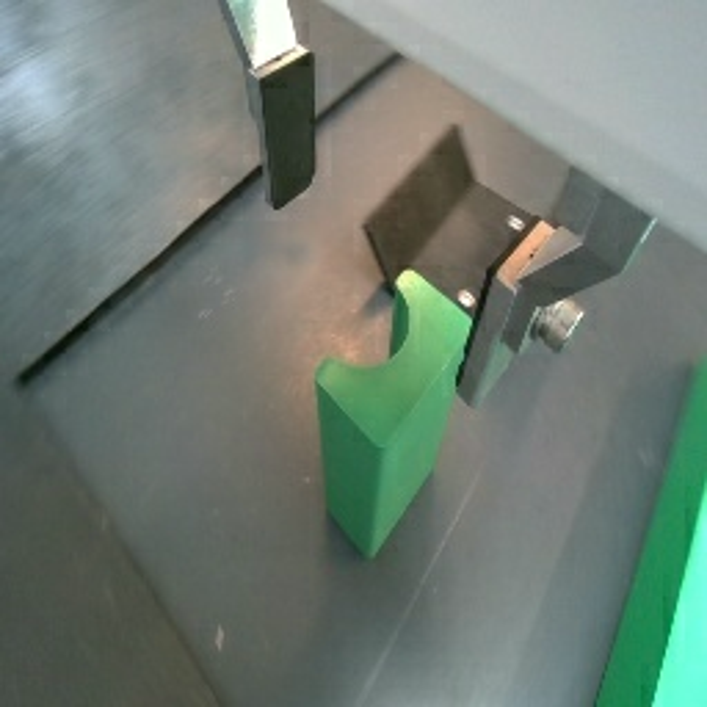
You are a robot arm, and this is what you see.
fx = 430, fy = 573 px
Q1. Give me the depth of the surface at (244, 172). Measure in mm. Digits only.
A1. 356

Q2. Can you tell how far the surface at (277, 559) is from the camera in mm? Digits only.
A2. 231

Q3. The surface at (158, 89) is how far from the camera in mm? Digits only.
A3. 322

